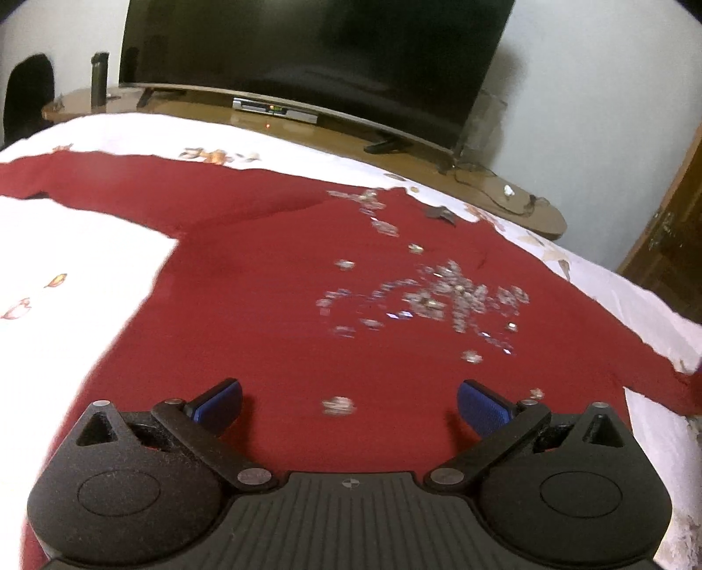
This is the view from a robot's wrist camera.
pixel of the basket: Can't see any basket
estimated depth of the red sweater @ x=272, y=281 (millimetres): 235
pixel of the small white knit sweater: Small white knit sweater not found
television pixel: x=316, y=53
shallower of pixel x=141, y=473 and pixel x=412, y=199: pixel x=141, y=473
